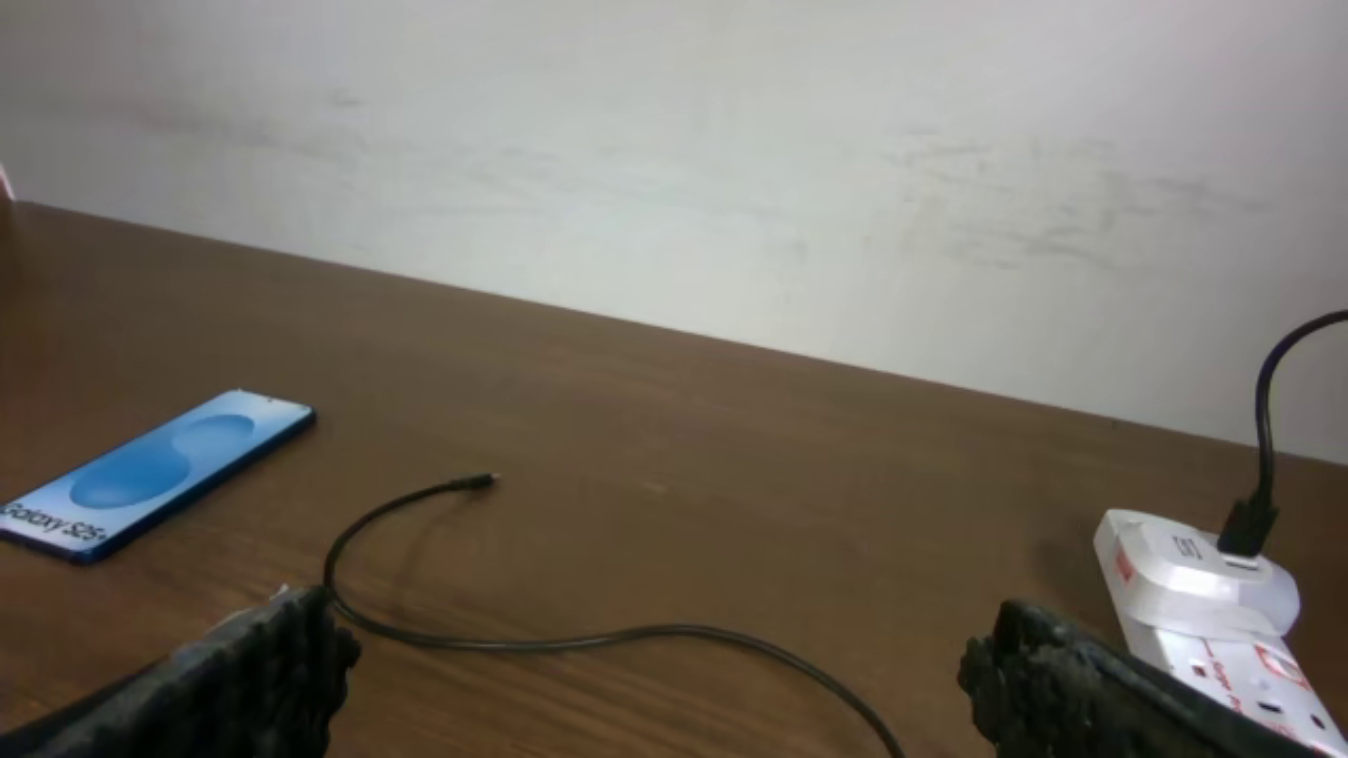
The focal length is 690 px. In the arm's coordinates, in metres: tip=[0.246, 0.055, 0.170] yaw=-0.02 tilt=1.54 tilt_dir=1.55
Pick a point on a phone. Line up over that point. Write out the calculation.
Phone: at (76, 519)
Where the gripper would land: below the image
Offset right in the image ~ -0.297 m
Offset up in the image ~ 0.211 m
Image right, in the arm's axes = (cos(yaw), sin(yaw)) = (cos(-0.02), sin(-0.02)) = (1.000, -0.020)
Image up, in the arm's axes = (-sin(yaw), cos(yaw)) = (0.020, 1.000)
Move = offset right * image right + offset up * image up = -0.297 * (1.000, -0.020) + 0.211 * (0.020, 1.000) = (-0.293, 0.217) m
Target = tip + move = (0.246, 0.055) + (-0.293, 0.217) = (-0.047, 0.272) m
Distance to move = sqrt((-0.293)**2 + 0.217**2) = 0.365 m
Lined up to begin with (within 0.02 m)? 0.365 >= 0.02, so no
